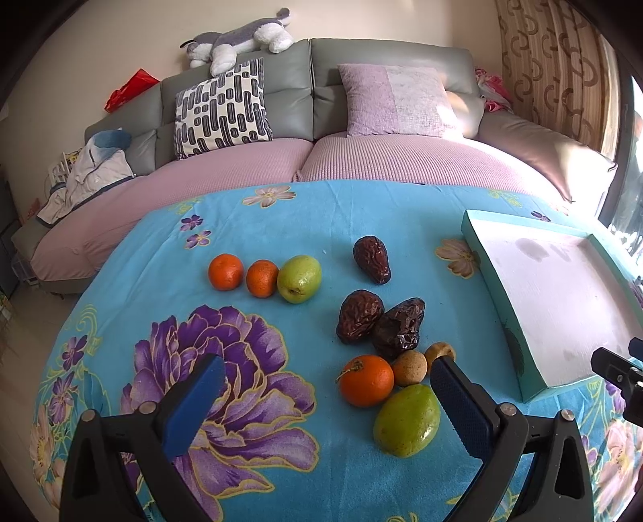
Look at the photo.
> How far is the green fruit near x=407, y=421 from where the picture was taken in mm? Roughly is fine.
117 millimetres
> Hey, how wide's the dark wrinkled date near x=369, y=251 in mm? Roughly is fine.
31 millimetres
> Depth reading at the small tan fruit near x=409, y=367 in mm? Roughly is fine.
151 millimetres
